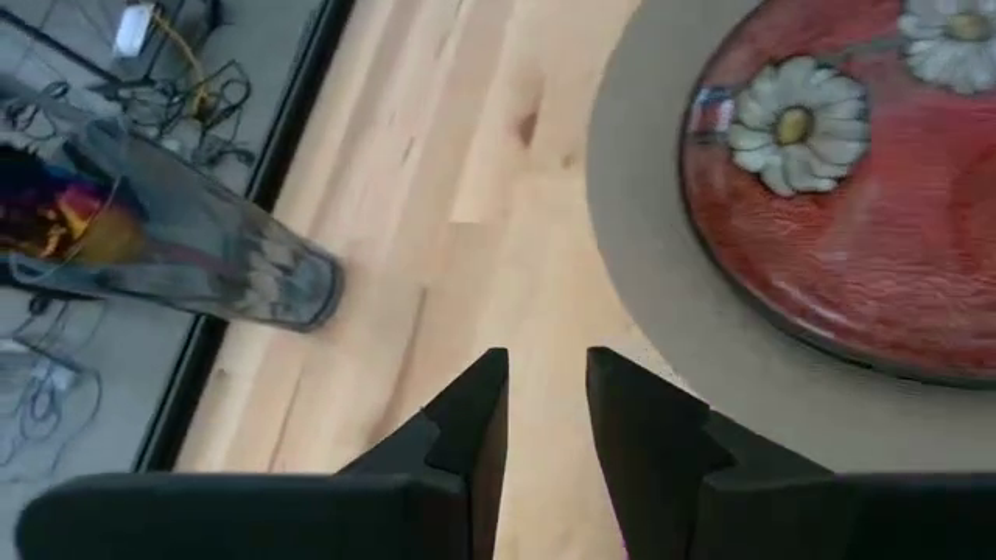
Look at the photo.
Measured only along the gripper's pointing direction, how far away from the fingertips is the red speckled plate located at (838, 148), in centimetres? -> 14.3 centimetres or so.
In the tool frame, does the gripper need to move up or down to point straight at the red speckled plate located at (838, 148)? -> It's up.
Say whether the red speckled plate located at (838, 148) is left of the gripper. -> nope
